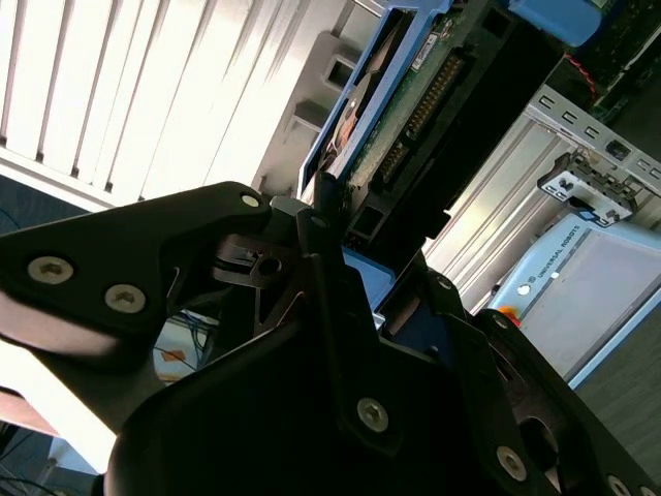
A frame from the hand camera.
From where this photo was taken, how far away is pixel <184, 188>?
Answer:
495 millimetres
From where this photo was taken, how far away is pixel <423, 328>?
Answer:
113 millimetres
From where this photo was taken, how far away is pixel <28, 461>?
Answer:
1854 millimetres
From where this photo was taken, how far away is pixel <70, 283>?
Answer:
67 millimetres
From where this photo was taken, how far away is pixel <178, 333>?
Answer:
1521 millimetres
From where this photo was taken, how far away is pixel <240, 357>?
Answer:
74 millimetres
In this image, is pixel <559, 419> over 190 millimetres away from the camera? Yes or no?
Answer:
no
